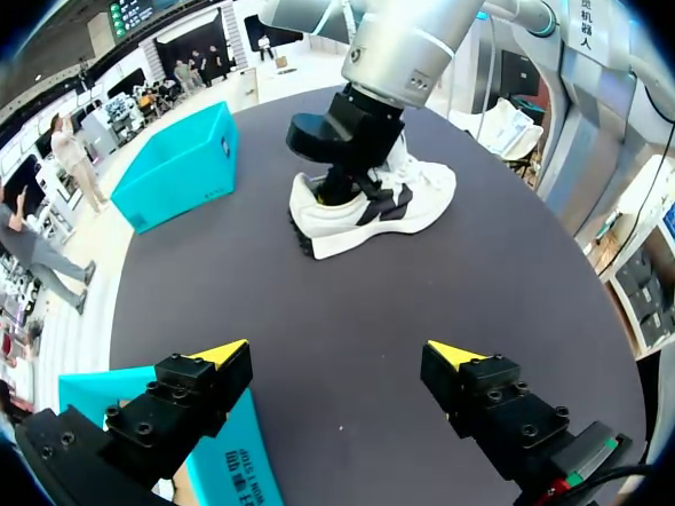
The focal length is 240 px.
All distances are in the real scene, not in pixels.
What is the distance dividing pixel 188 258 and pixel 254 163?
11.71 inches

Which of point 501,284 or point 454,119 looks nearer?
point 501,284

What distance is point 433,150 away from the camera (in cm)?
51.7

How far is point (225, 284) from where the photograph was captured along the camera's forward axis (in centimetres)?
35.9

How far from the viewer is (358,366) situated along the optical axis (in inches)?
10.59

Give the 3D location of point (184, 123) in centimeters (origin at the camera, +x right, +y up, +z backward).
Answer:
(-50.9, 43.2, -60.2)

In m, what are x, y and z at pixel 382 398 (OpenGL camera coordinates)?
(0.052, -0.170, -0.242)

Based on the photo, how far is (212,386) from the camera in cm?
6.7

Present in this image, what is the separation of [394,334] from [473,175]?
1.277 ft

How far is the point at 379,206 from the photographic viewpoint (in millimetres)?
326

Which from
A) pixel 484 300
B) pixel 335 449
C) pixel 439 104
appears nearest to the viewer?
pixel 335 449

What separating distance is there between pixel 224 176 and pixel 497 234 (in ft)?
1.80

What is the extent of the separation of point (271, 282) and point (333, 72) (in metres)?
5.05

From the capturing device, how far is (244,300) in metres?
0.34

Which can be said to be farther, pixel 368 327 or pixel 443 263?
pixel 443 263

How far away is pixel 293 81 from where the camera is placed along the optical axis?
12.334 ft

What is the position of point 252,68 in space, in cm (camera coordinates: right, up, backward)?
(-229.4, 495.4, -479.7)

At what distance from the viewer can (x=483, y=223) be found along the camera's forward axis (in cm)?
37.3

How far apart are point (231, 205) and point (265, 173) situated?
0.11m

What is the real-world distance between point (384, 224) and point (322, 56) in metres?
6.92

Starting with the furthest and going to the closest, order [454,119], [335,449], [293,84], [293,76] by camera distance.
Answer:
[293,76], [293,84], [454,119], [335,449]

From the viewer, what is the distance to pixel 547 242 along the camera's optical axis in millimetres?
332

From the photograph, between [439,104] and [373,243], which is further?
[439,104]
